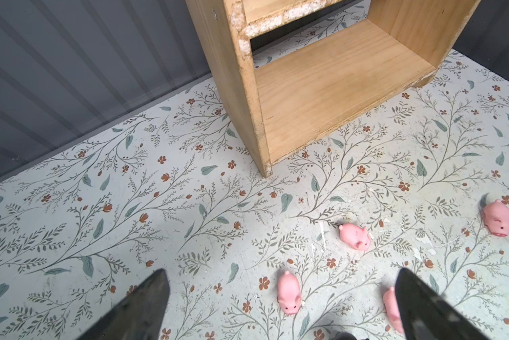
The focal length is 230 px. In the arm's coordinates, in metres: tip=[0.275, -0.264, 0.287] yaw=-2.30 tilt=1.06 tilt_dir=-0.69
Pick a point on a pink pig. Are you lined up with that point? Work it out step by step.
Pink pig: pixel (289, 299)
Where the gripper would land if lowered vertically: (292, 305)
Gap right in the picture ~ -0.005 m
Gap up in the picture ~ 0.007 m
Picture right, in the arm's axes = (cos(yaw), sin(yaw)) = (cos(-2.30), sin(-2.30)) = (-0.666, -0.746)
Picture up, in the arm's axes = (-sin(yaw), cos(yaw)) = (0.746, -0.666)
Move = gap right * picture right + gap up * picture up = -0.005 * (-0.666, -0.746) + 0.007 * (0.746, -0.666) = (0.009, -0.001) m
New position = tip + move = (0.275, -0.264) + (0.009, -0.001) = (0.284, -0.265) m
Distance to move = sqrt(0.009**2 + (-0.001)**2) = 0.009 m
Lined up (within 0.02 m)? 0.009 < 0.02, so yes
